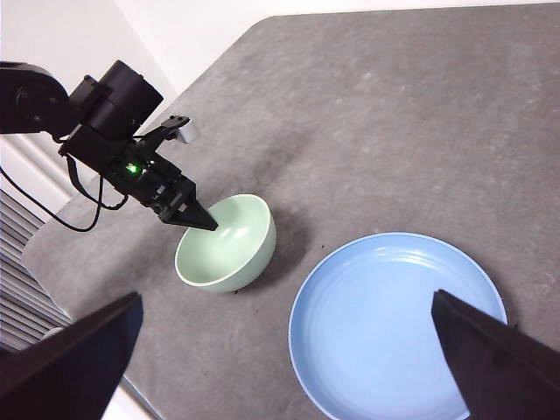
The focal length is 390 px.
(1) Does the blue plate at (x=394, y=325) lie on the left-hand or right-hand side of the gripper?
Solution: Right!
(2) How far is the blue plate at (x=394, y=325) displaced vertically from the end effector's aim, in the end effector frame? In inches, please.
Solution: Just 6.9 inches down.
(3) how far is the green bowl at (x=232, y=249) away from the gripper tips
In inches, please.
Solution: I estimate 16.2 inches.
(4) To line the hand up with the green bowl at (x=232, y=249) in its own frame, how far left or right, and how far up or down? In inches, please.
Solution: Move 2.9 inches left and 6.7 inches down.
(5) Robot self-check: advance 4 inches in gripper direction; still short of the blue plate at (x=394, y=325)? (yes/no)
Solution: Yes
